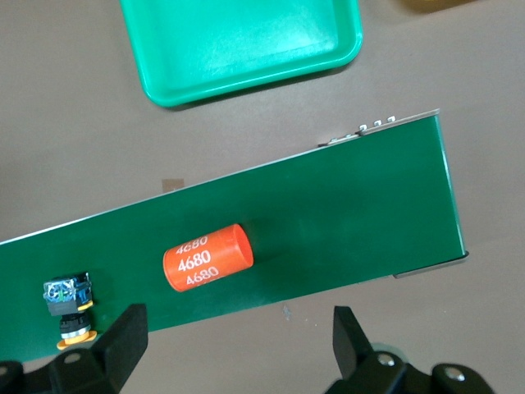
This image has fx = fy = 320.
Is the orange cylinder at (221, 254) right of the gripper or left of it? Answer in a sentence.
Relative to my fingers, the orange cylinder at (221, 254) is on my left.

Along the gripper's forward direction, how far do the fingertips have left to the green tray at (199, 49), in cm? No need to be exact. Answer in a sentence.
Depth-wise, along the approach, the green tray at (199, 49) lies in front of the fingers by 24cm.

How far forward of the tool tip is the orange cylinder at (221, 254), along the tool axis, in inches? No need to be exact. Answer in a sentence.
Measured along the approach axis, the fingertips are short of the orange cylinder at (221, 254) by 5in.

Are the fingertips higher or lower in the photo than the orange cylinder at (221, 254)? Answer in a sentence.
In the photo, the fingertips appear lower than the orange cylinder at (221, 254).

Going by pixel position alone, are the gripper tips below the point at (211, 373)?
No.

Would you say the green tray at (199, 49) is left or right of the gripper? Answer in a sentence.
Relative to the end effector, the green tray at (199, 49) falls on the left.

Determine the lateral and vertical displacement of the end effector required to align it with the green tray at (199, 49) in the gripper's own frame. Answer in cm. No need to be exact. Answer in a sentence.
To line the gripper up with the green tray at (199, 49) in its own frame, it should move 6cm left and 21cm up.

